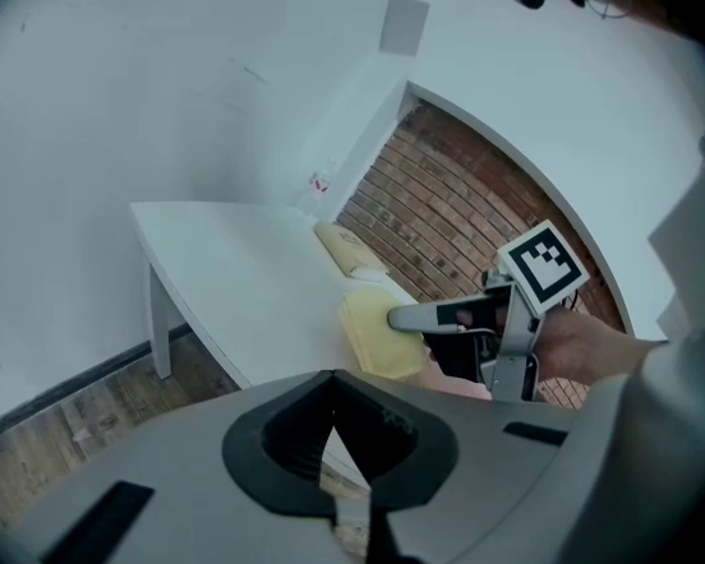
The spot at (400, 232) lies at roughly 0.853 m from the camera.
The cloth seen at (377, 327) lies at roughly 0.226 m from the camera.
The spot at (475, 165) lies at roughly 0.677 m from the camera.
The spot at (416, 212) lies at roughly 0.807 m from the camera.
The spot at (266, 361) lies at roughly 0.204 m from the camera.
